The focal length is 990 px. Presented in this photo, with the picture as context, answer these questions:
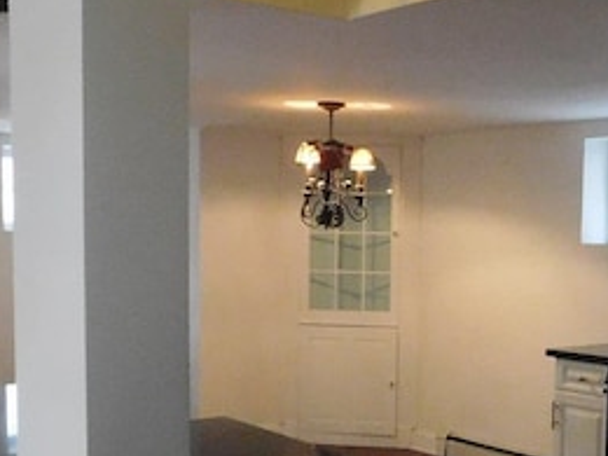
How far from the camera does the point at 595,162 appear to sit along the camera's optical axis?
17.7ft

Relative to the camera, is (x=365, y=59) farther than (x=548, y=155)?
No

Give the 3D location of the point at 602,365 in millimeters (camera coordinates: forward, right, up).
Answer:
(4448, 1393, -642)

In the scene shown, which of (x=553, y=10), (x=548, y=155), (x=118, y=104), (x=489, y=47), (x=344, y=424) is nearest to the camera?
(x=118, y=104)

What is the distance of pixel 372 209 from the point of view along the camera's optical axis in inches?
266

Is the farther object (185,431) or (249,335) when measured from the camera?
(249,335)

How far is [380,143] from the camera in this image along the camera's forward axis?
663 centimetres

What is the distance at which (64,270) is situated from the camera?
64.9 inches

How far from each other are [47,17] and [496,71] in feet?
7.79

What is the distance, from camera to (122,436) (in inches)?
62.8

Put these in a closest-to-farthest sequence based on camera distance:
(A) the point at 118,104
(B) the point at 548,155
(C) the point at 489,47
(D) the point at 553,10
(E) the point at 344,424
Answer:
(A) the point at 118,104, (D) the point at 553,10, (C) the point at 489,47, (B) the point at 548,155, (E) the point at 344,424

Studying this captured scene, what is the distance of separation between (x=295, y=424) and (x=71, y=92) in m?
5.44

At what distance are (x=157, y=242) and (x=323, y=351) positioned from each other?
521cm

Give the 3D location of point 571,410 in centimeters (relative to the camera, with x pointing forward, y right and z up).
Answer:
(458, 129, -88)

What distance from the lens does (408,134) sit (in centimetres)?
648

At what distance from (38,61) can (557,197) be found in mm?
4280

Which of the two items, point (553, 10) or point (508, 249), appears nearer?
point (553, 10)

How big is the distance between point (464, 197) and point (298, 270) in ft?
4.31

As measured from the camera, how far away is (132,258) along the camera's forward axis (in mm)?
1615

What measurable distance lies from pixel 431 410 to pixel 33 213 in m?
5.00

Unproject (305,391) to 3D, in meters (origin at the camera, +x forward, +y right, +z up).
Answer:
(6.80, 0.01, -1.13)

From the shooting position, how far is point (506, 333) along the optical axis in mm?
5903

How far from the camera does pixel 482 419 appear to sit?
19.7 ft
